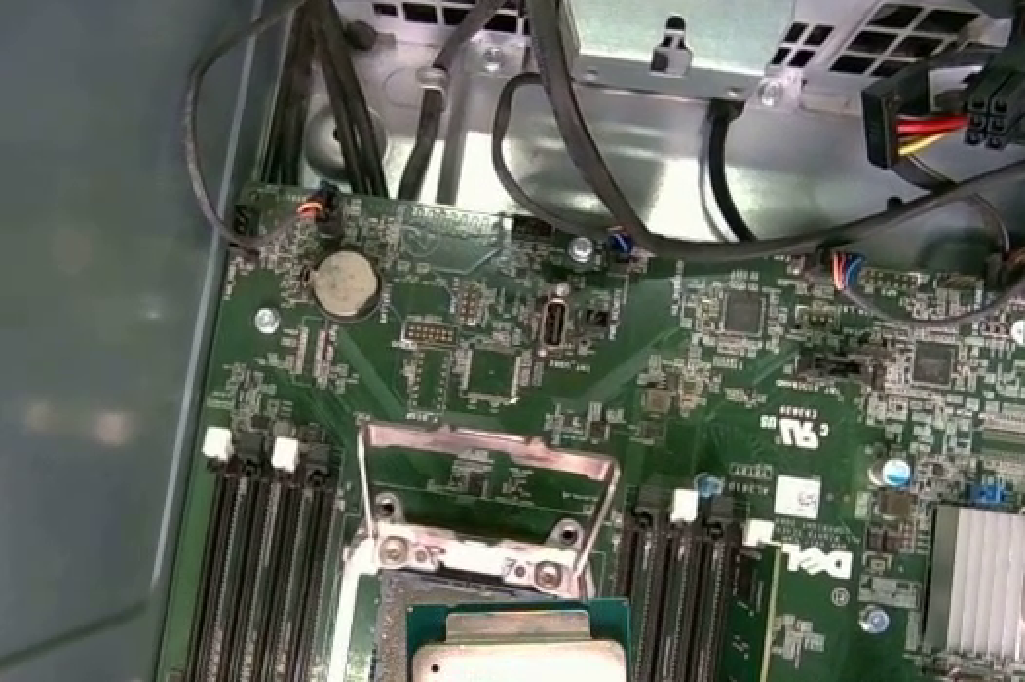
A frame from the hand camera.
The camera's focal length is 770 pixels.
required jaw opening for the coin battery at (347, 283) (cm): 2.2
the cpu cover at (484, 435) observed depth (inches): 9.2
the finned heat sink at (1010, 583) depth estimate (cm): 21.3
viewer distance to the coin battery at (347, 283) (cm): 23.7
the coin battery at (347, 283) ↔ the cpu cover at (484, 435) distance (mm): 63
